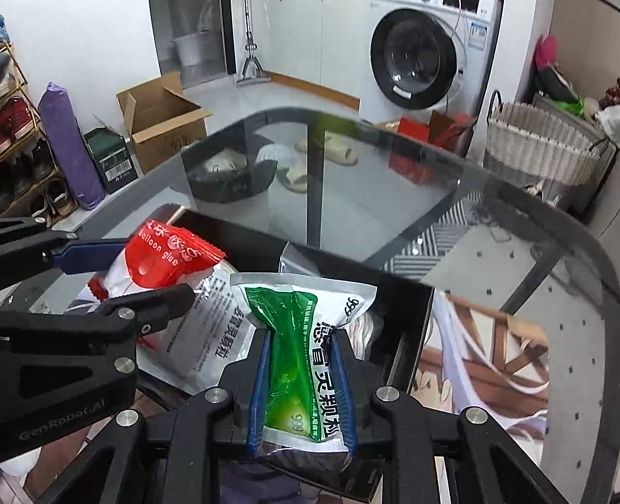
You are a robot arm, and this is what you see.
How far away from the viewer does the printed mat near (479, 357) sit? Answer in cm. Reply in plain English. Close to 20.1 cm.
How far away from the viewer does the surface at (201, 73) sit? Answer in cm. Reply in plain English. Close to 199.1 cm.
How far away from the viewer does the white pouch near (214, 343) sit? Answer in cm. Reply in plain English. Close to 16.2 cm.
